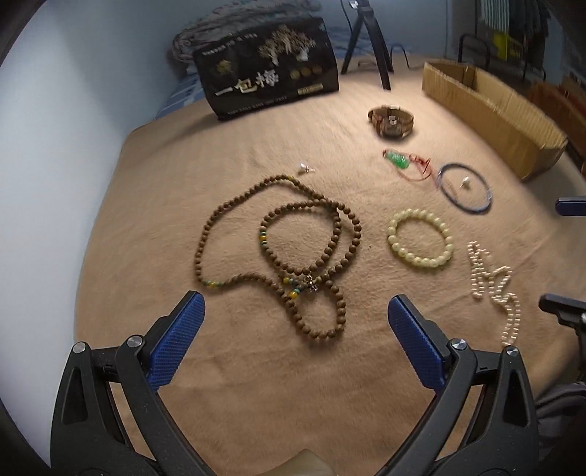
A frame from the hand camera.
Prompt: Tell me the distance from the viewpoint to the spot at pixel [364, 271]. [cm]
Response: ~17.0 centimeters.

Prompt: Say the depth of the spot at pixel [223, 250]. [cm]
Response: ~20.6 centimeters.

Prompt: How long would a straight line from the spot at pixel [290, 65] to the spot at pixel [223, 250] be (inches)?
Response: ~12.9 inches.

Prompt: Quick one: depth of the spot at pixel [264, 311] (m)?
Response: ~0.168 meters.

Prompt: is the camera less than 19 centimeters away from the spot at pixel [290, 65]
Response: Nope.

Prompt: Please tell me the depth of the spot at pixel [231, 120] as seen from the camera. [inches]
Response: ~14.1 inches.

